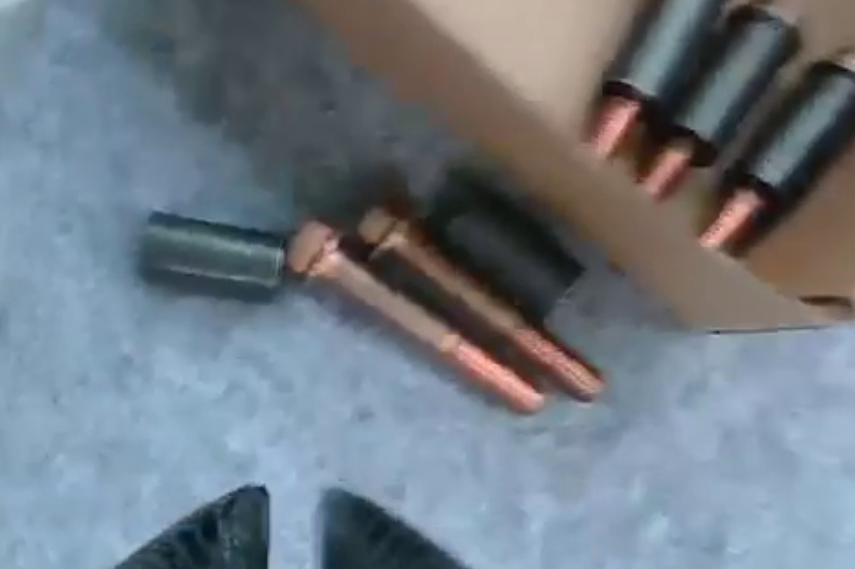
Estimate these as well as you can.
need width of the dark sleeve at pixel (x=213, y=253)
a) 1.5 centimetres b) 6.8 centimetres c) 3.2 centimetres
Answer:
a)
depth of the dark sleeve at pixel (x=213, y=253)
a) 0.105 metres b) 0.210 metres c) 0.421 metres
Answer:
b)
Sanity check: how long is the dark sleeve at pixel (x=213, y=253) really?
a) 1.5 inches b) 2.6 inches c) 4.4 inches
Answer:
a)
